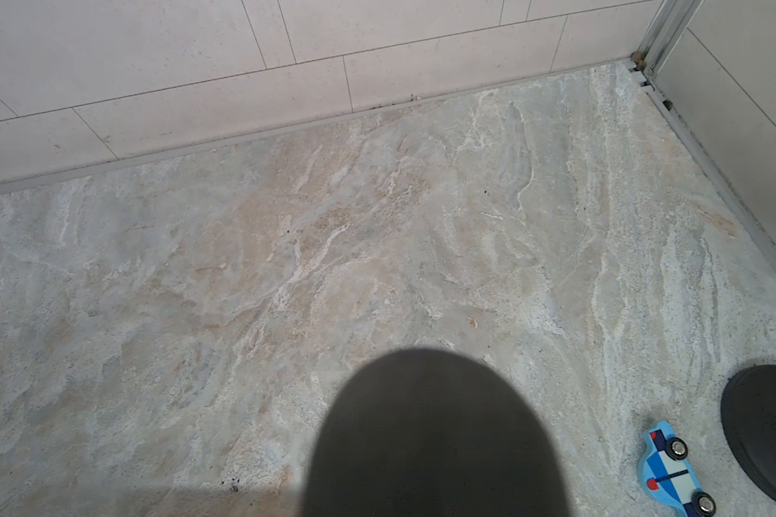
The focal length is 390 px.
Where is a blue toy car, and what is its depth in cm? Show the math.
Location: (668, 477)
Opposite edges: (655, 498), (696, 477)
Size in the image = √((696 − 655)² + (498 − 477)²) = 46 px
Physical size ≈ 3.8 cm
Distance = focal length × physical size ÷ size in the image = 390 × 3.8 ÷ 46 = 32.2 cm
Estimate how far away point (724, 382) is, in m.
0.384
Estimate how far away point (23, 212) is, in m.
0.494
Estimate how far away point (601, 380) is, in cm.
38.8
